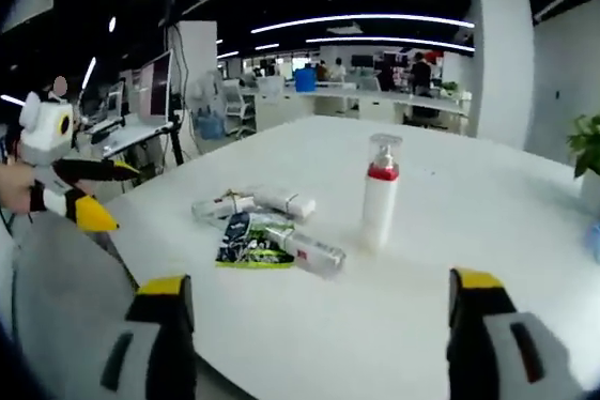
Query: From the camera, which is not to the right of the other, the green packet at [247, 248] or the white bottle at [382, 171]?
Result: The green packet
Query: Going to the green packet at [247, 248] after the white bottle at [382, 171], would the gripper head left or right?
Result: Left
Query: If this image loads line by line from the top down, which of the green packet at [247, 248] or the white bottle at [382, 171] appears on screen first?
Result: The white bottle
